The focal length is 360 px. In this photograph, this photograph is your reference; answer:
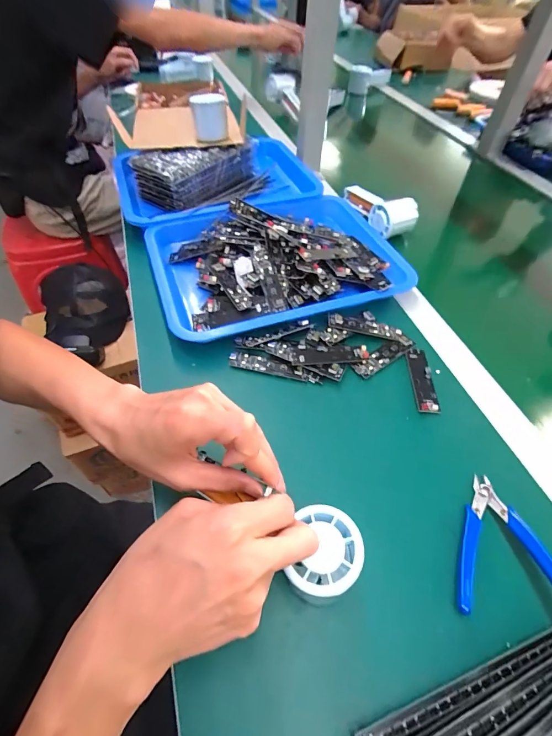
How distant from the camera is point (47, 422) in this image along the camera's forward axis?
117.4 cm

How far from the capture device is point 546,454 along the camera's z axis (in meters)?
0.379

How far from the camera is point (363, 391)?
0.406 meters

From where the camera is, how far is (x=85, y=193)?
101.7cm

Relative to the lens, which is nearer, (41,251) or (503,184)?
(503,184)

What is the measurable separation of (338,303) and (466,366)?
181mm

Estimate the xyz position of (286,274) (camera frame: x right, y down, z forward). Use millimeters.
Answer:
(14, -121, 469)

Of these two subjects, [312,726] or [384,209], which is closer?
[312,726]

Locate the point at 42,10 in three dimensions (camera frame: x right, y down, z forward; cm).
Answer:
(-50.1, -76.7, 78.0)

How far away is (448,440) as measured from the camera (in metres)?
0.368

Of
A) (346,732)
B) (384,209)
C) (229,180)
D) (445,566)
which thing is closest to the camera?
(346,732)

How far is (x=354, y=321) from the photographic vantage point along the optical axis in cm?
44.9

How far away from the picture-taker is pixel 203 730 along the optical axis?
0.236 metres

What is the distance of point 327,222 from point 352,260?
144 mm

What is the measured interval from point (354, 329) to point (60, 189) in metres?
1.012

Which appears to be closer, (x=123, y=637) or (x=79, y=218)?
(x=123, y=637)

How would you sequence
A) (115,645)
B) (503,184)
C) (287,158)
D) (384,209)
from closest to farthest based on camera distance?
(115,645) → (384,209) → (287,158) → (503,184)

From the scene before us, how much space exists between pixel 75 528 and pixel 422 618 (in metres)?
0.368

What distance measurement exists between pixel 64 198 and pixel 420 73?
46.24 inches

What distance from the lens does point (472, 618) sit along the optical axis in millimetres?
281

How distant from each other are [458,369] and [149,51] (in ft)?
4.874

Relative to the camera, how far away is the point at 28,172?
1.021 m

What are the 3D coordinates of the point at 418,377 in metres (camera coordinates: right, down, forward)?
(0.164, 0.010, 0.418)
